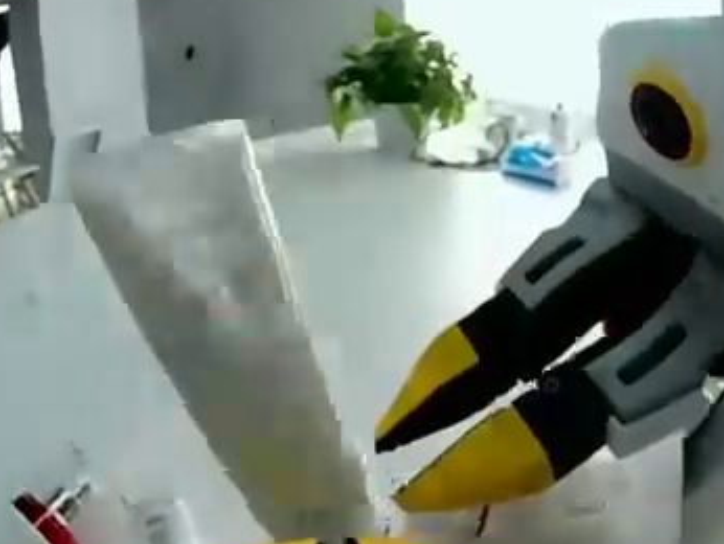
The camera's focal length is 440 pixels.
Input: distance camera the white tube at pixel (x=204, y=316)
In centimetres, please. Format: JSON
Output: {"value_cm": 9.6}
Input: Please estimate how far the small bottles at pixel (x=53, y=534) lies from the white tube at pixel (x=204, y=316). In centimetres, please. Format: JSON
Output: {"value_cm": 14.9}
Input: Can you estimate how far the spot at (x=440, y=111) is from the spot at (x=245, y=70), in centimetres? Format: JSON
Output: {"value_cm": 253.2}
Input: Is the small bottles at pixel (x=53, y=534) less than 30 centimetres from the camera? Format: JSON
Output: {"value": true}
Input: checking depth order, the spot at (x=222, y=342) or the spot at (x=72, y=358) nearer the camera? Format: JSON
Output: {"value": "spot at (x=222, y=342)"}
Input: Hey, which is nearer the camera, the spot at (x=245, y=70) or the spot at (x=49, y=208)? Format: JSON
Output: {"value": "spot at (x=49, y=208)"}
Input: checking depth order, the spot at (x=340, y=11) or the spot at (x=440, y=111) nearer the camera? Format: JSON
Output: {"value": "spot at (x=440, y=111)"}
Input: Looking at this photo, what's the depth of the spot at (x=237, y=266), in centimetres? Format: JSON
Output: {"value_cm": 9.8}
